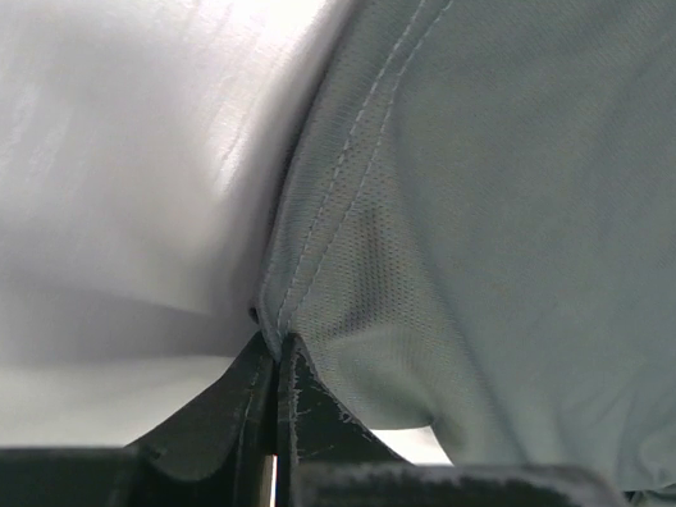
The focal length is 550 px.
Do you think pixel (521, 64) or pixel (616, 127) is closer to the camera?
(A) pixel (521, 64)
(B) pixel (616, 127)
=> (A)
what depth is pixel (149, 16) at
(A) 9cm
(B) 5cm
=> (A)
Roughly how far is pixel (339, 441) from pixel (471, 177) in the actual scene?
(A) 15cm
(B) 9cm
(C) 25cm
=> (B)
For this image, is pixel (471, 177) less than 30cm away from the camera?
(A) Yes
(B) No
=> (A)
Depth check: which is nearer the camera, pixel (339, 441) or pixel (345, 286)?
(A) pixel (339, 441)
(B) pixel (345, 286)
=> (A)
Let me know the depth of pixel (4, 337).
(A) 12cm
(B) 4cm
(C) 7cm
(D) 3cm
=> (A)
